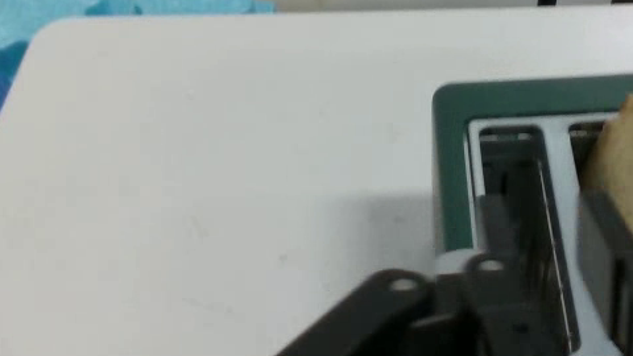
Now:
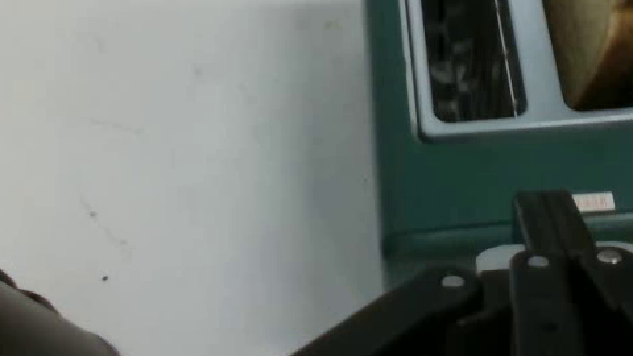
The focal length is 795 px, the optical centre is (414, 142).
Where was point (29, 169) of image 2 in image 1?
[134, 344]
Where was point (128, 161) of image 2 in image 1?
[219, 340]
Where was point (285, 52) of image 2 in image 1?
[359, 243]
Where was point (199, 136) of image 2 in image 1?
[282, 319]
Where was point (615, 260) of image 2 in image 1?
on the gripper
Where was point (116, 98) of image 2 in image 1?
[211, 280]
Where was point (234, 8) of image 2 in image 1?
[315, 201]
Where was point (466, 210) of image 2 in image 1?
out of view
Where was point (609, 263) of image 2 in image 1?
on the gripper
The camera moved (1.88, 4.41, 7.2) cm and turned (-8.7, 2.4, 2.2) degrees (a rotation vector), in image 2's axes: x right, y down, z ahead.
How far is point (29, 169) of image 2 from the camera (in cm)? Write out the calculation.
In image 1: (134, 344)
Lens distortion: small
With the camera's turn undone = (134, 344) rotated by (8.7, -2.4, -2.2) degrees = (110, 232)
Parallax in x = 110 - 29 = 81 px
Pixels from centre = 110 - 414 = -304 px
Depth = (focal length × move right - pixels from centre × move ahead) / parallax = (795 × 1.88 - (-304) × 7.2) / 81 = (1494.6 - (-2188.8)) / 81 = 3683.4 / 81 = 45.5 cm
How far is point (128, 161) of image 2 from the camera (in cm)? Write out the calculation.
In image 1: (219, 340)
Lens distortion: small
With the camera's turn undone = (219, 340) rotated by (8.7, -2.4, -2.2) degrees = (194, 225)
Parallax in x = 194 - 128 = 66 px
Pixels from centre = 194 - 414 = -220 px
Depth = (focal length × move right - pixels from centre × move ahead) / parallax = (795 × 1.88 - (-220) × 7.2) / 66 = (1494.6 - (-1584)) / 66 = 3078.6 / 66 = 46.6 cm
